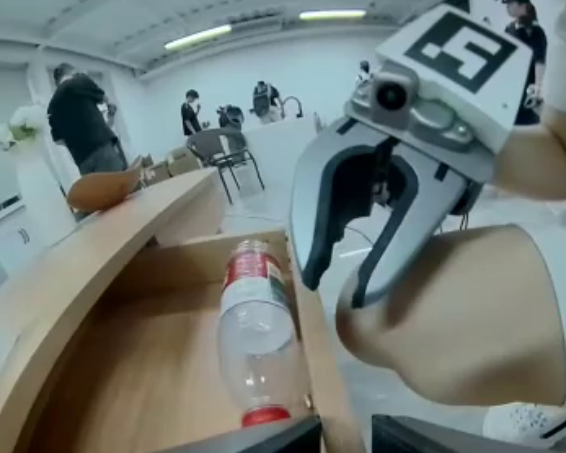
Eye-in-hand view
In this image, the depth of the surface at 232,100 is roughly 5.20 m.
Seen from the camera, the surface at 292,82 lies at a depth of 5.09 m.
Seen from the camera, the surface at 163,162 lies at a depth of 4.67 m.
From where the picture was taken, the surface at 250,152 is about 2.42 m away.
